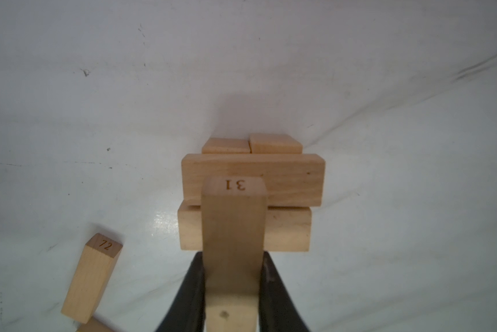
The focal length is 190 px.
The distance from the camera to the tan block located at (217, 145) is 12cm.
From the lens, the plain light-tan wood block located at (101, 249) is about 16cm away.
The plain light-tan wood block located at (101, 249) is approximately 3cm in width.
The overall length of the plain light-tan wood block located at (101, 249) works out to 8cm.
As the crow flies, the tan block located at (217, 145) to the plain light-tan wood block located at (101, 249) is 13cm.
